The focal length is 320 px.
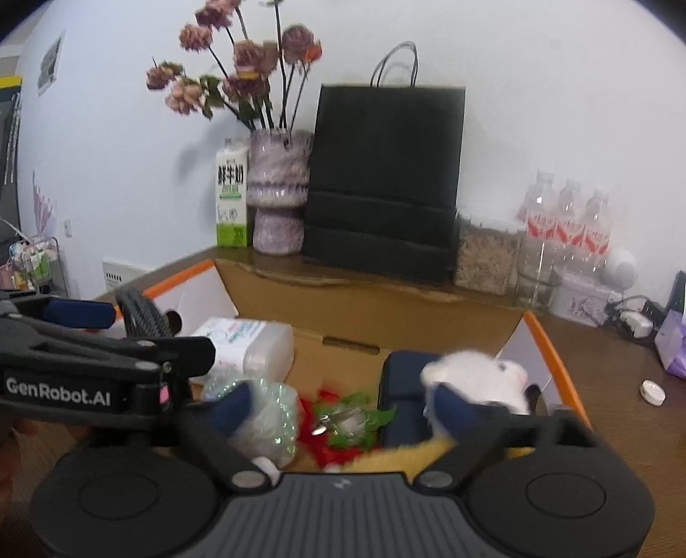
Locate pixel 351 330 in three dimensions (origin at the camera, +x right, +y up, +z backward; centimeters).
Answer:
(0.7, -2.0, -31.5)

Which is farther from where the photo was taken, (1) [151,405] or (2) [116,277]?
(2) [116,277]

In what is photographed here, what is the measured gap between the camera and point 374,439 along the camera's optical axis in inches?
7.41

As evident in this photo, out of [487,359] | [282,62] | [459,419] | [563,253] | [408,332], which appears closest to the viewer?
[459,419]

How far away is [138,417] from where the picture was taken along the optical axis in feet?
0.237

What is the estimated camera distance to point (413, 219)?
48.1 centimetres

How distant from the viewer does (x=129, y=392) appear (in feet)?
0.240

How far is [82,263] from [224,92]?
115.7 centimetres

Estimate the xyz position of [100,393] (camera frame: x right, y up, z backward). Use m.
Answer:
(-0.065, -0.022, -0.064)

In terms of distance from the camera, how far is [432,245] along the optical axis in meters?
0.485

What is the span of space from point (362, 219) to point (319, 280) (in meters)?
0.247

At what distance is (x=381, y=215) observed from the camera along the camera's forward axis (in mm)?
498

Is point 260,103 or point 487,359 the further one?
point 260,103

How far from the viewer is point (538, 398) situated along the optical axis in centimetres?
18.6

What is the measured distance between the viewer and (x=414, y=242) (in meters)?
0.494

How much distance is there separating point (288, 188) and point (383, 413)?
0.458m

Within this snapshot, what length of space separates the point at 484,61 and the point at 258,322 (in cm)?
59.4
